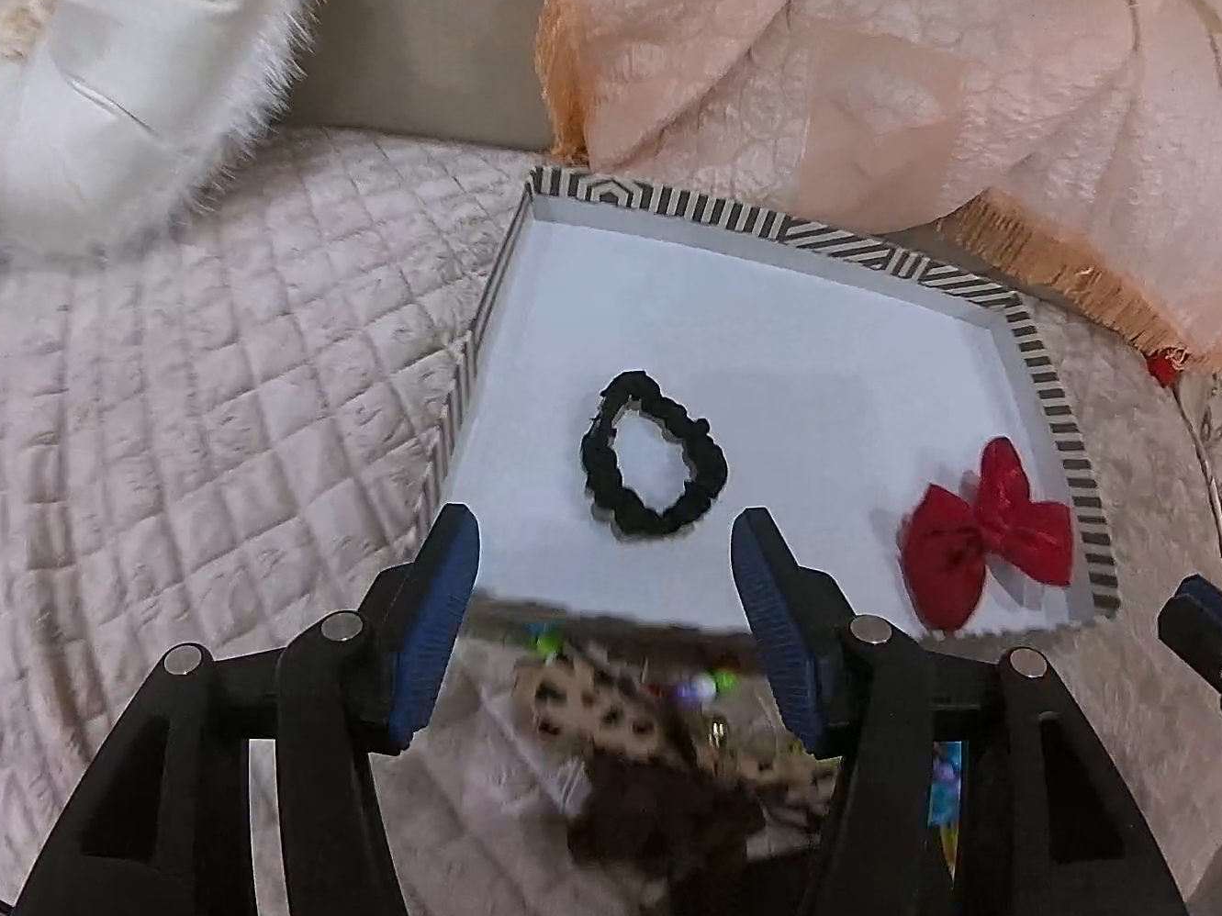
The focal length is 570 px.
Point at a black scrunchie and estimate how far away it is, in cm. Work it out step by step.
Pixel: (633, 517)
Edge pixels: (593, 421), (707, 510)
Size in pixels = sqrt((707 - 593)**2 + (510 - 421)**2) = 145 px
Actual size ~ 5.8 cm
Distance from the camera = focal length * actual size / size in pixels = 570 * 5.8 / 145 = 22.8 cm
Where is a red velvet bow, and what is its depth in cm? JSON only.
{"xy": [954, 533], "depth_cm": 21.5}
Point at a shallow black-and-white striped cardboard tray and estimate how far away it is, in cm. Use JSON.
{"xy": [851, 372], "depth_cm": 28.5}
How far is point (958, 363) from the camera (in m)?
0.305
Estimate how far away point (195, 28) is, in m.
0.203
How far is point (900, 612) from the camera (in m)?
0.209
